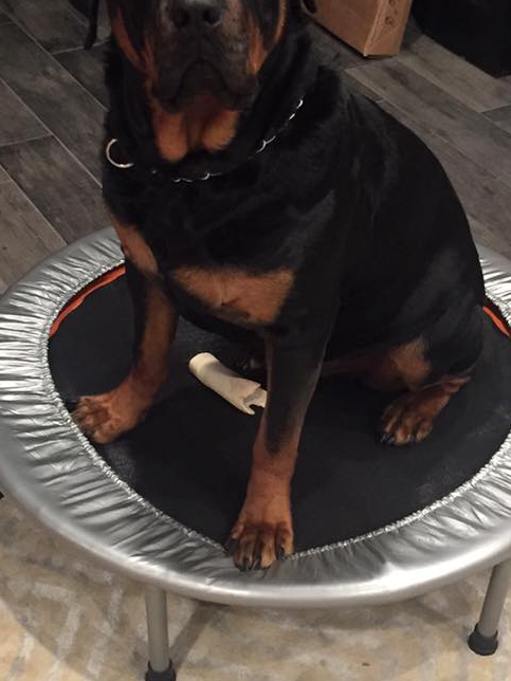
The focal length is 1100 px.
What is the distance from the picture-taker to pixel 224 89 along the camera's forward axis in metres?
1.25

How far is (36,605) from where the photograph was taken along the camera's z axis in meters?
1.67

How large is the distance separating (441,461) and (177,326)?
50cm

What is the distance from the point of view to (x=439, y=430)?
171 cm

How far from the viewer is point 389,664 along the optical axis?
160cm

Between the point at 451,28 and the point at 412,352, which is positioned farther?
the point at 451,28

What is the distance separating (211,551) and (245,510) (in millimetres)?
75

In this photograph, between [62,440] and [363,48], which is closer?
[62,440]

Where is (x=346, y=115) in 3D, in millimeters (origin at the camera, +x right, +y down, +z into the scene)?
(119, -293, 1417)

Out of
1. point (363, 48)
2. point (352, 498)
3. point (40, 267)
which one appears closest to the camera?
point (352, 498)

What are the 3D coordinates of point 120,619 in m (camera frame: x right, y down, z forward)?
(-0.20, 0.41, 1.66)

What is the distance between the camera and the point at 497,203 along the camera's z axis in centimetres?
262

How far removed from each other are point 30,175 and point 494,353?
4.32 feet

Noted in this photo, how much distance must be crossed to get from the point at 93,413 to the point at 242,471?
0.81ft

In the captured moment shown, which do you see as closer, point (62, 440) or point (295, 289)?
point (295, 289)

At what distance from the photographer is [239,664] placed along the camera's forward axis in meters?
1.60

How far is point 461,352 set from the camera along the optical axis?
5.50 ft

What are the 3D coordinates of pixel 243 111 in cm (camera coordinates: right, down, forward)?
(-1, -28, 133)

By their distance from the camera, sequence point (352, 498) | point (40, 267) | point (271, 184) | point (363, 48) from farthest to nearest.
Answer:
1. point (363, 48)
2. point (40, 267)
3. point (352, 498)
4. point (271, 184)

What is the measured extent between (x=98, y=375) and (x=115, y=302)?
194mm

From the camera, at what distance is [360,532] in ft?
5.04

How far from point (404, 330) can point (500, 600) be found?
0.40m

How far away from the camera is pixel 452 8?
3.17 metres
